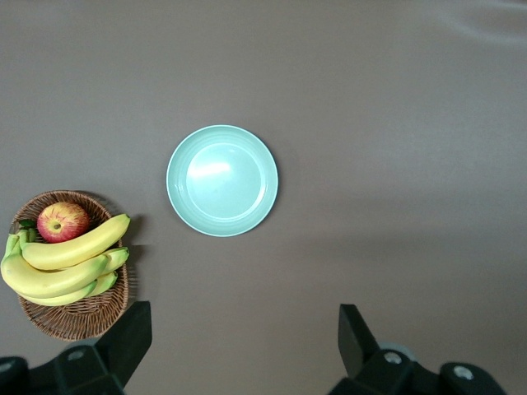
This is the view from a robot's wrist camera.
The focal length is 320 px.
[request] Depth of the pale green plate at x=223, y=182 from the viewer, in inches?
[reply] 23.0
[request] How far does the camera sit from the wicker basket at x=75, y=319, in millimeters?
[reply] 597
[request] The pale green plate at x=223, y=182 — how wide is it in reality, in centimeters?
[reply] 20.0
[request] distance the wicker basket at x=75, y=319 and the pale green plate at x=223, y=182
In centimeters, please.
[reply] 38.3
